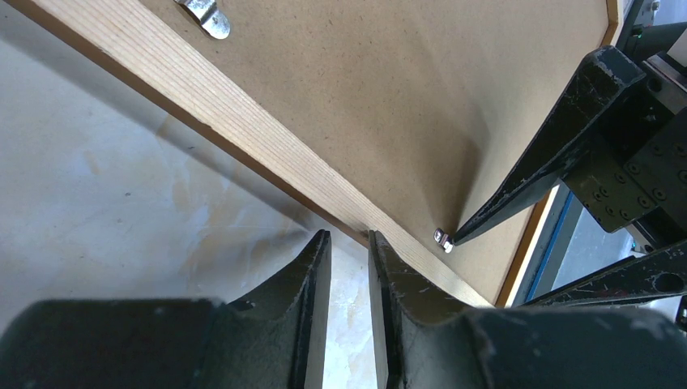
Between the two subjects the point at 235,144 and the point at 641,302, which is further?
the point at 641,302

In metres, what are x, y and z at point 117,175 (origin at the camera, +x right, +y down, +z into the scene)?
(-0.068, -0.006, 0.101)

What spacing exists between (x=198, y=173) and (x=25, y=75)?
4.8 cm

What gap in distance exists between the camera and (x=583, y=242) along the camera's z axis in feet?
1.530

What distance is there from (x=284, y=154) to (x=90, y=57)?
58 millimetres

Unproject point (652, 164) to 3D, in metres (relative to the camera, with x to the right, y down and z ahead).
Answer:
(0.131, -0.013, 0.150)

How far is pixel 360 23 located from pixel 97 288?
0.130 metres

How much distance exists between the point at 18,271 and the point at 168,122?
55 mm

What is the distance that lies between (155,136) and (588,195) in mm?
216

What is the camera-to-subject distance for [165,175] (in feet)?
0.361

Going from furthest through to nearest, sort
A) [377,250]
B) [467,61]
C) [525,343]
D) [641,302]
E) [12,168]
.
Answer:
[467,61] → [641,302] → [377,250] → [12,168] → [525,343]

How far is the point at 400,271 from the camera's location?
100 mm

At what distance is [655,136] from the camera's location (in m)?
0.142

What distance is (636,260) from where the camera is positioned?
0.146m

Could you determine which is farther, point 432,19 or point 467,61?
point 467,61

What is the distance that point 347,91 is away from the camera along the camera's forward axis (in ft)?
0.462

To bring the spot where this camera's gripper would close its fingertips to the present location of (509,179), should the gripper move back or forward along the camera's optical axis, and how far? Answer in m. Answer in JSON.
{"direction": "forward", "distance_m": 0.034}

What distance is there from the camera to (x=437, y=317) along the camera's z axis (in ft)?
0.206

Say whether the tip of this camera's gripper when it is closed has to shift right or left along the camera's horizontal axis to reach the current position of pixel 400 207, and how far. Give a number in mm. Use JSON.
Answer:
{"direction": "right", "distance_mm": 26}

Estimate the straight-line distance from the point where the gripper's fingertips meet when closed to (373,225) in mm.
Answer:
13

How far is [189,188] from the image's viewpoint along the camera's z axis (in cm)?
11.6

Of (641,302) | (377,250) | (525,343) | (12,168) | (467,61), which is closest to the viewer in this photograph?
(525,343)

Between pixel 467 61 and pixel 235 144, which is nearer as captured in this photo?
pixel 235 144

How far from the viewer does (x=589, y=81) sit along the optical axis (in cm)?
14.3

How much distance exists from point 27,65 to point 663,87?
21.1 cm

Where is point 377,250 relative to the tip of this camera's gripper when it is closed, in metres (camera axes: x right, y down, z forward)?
(0.010, 0.000, -0.027)

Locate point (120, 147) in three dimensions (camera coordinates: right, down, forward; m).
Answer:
(-0.066, -0.014, 0.100)
